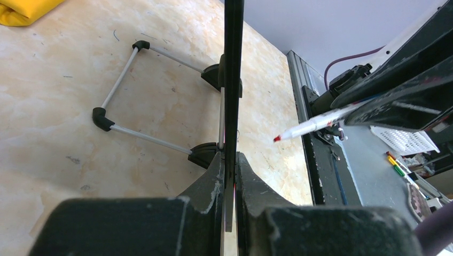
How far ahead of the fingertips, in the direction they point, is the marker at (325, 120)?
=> 3.6 cm
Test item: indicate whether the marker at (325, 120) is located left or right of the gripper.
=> right
